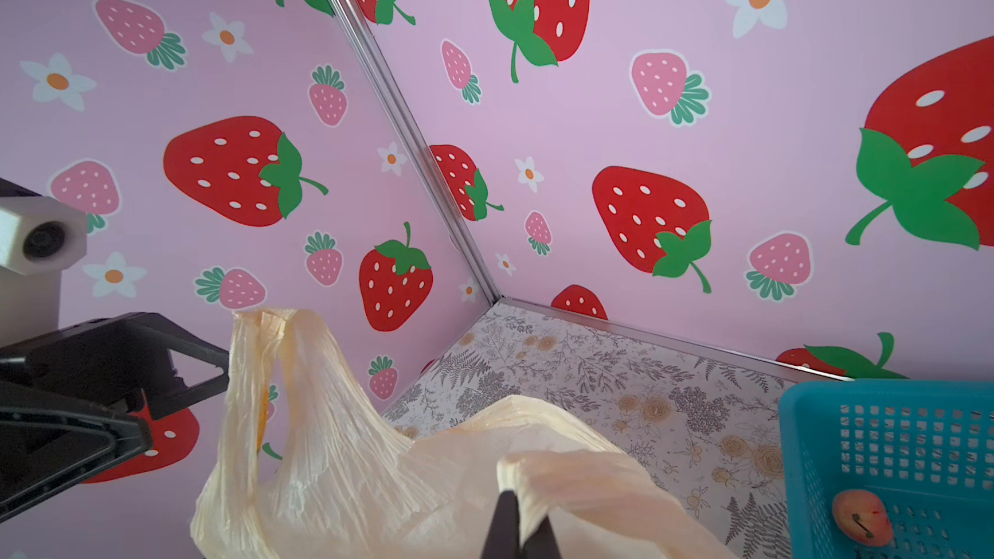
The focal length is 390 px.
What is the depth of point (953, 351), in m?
0.394
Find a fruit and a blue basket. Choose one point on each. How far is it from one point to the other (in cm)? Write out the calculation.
Fruit: pixel (969, 140), depth: about 30.5 cm
Blue basket: pixel (965, 453), depth: about 33.2 cm
Offset across the image: about 24.5 cm
Depth offset = 33.2 - 30.5 = 2.7 cm
Straight-line distance = sqrt(offset across the image^2 + depth offset^2) = sqrt(24.5^2 + 2.7^2) = 24.6 cm
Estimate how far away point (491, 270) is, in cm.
96.0
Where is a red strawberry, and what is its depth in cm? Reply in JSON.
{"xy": [235, 161], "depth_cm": 64.1}
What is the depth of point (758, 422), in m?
0.475
